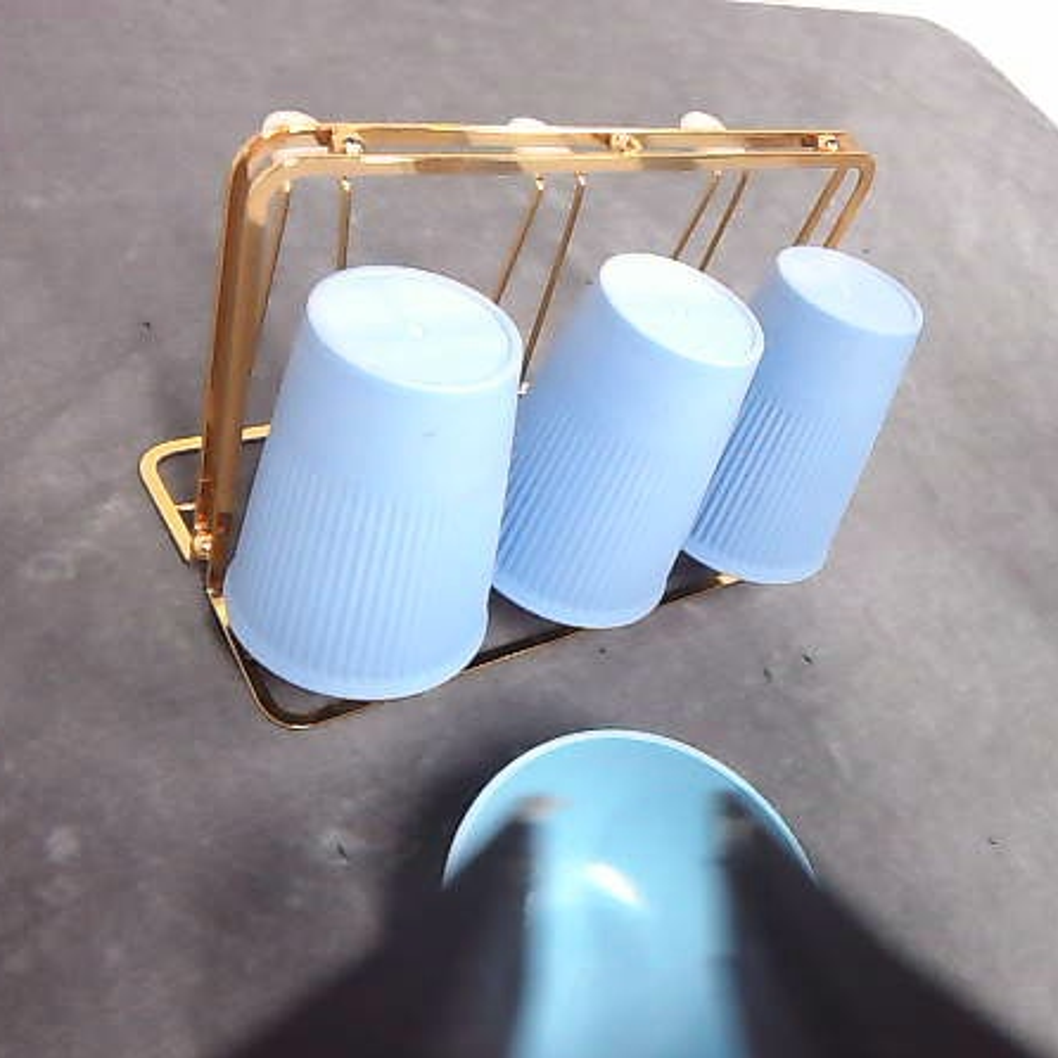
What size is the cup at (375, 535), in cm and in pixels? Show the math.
True size ≈ 12.4 cm
Endpoints: (330, 693), (448, 280)
Size in the image = √((448 - 330)² + (693 - 280)²) = 430 px
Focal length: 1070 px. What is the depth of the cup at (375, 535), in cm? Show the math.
Depth = focal length · true size / size in the image = 1070 · 12.4 / 430 = 30.9 cm
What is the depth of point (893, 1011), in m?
0.08
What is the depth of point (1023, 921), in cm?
42.8
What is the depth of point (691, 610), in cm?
46.0
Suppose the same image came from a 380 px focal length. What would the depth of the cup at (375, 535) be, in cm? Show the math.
Depth = focal length · true size / size in the image = 380 · 12.4 / 430 = 11.0 cm
